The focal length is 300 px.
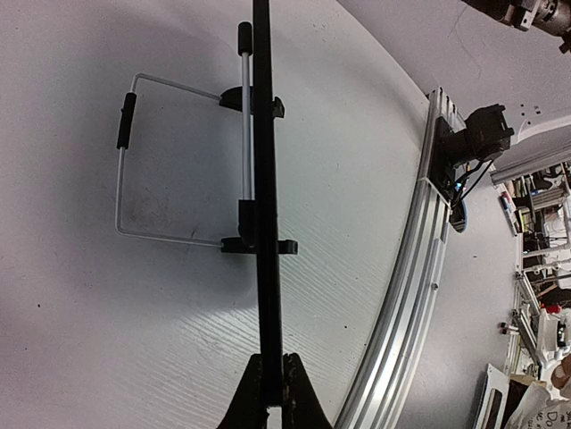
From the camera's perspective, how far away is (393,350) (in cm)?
34.6

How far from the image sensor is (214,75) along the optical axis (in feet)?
1.06

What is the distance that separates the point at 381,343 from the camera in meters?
0.34

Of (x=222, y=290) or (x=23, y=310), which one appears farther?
(x=222, y=290)

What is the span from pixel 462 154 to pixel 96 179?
1.884 ft

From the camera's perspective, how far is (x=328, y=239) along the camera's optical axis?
346 millimetres

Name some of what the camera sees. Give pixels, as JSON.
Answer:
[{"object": "wire stand", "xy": [160, 161]}]

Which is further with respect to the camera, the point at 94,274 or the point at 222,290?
the point at 222,290

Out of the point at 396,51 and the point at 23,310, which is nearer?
the point at 23,310

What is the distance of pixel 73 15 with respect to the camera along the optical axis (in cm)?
24.5

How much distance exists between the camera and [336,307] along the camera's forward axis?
1.075ft

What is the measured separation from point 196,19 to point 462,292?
2.003ft

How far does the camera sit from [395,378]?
33.4cm

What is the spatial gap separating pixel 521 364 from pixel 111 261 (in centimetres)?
104.0

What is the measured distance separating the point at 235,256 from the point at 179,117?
0.488ft

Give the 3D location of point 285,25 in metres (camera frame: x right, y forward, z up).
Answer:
(0.011, 0.414, 0.284)

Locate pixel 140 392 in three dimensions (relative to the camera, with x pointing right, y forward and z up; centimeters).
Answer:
(-11.4, 20.4, -15.3)

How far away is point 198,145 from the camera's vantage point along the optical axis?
0.29 metres
